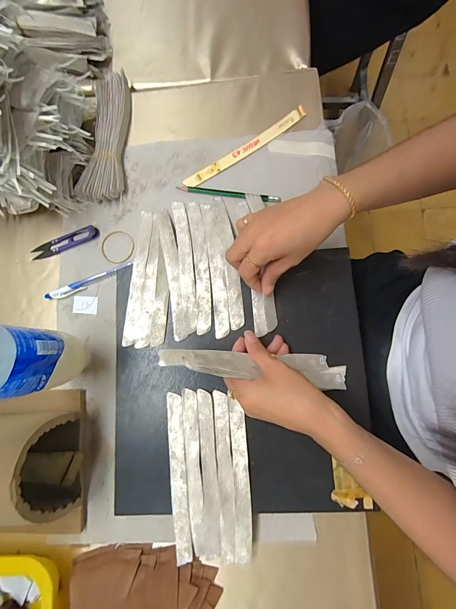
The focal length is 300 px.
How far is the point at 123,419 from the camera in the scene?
0.372 metres

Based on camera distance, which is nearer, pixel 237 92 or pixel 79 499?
pixel 79 499

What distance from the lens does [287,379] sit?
305 millimetres

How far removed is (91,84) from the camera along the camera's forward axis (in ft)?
1.576

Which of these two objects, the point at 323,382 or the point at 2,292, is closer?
the point at 323,382

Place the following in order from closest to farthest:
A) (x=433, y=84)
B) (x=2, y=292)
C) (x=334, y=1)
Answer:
1. (x=2, y=292)
2. (x=334, y=1)
3. (x=433, y=84)

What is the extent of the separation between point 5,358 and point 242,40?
55.5 cm

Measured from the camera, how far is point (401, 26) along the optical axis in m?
0.670

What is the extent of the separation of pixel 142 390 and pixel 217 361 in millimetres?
135

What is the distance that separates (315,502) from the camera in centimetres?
34.2

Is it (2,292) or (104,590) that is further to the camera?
(2,292)

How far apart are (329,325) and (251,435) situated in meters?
0.163

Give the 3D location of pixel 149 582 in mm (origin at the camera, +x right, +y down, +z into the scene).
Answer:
(-89, 317, 343)

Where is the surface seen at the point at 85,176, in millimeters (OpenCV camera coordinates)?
(-200, -180, 430)

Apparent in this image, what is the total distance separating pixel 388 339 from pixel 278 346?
6.10 inches

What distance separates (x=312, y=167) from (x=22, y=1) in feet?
1.582

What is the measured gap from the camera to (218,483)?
0.349 metres

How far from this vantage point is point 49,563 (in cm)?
36.1

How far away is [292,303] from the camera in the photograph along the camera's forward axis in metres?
0.380

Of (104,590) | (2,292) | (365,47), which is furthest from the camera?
(365,47)

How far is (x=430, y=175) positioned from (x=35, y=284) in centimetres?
51.2

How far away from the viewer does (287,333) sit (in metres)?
0.375

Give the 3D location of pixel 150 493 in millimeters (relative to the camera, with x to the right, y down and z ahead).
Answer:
(-92, 223, 357)
